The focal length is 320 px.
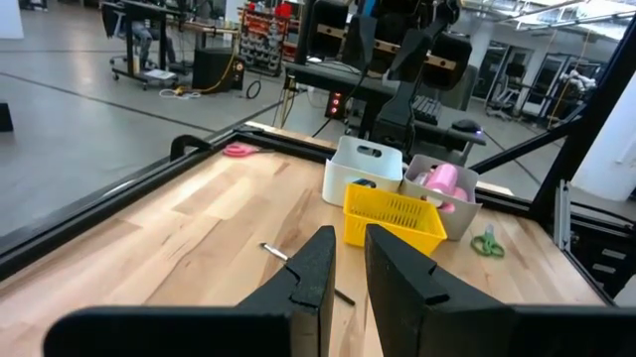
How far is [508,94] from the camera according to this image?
174.74 inches

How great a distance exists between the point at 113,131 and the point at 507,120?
4.825m

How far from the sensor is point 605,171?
3.268 m

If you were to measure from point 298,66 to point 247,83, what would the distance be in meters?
3.939

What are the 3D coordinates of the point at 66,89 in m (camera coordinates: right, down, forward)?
(-2.668, -0.966, 3.333)

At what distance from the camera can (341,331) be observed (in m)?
0.336

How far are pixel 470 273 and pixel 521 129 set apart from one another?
15.353 ft

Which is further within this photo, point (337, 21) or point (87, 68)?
point (87, 68)

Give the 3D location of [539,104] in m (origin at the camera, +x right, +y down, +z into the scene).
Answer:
(3.106, -1.100, 4.534)

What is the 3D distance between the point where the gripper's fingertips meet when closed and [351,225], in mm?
359

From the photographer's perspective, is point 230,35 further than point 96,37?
No

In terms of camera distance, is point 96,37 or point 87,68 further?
point 96,37

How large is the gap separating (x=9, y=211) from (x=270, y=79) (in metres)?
4.133

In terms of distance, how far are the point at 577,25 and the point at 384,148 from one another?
16.801 ft

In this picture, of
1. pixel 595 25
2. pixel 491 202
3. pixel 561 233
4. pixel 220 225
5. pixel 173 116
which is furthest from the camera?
pixel 595 25

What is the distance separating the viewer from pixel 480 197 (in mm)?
709

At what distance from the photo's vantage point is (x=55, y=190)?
1.832m

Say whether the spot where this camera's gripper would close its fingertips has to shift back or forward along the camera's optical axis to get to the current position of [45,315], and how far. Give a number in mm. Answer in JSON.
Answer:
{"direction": "forward", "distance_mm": 175}

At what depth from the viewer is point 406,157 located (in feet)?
2.387

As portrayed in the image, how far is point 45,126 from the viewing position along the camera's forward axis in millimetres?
2517

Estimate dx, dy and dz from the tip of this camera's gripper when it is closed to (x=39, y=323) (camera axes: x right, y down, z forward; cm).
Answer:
(-25.5, 10.5, 16.7)

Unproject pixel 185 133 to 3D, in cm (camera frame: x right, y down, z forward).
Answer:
(-125.1, -44.8, 296.2)

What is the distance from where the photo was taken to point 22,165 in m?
1.994

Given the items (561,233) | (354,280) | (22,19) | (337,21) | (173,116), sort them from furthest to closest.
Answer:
1. (22,19)
2. (173,116)
3. (561,233)
4. (354,280)
5. (337,21)

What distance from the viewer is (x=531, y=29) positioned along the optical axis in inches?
165.07

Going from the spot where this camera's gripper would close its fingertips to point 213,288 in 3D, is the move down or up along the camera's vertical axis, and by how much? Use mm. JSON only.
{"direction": "down", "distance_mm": 98}

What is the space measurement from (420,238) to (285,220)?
0.203 meters
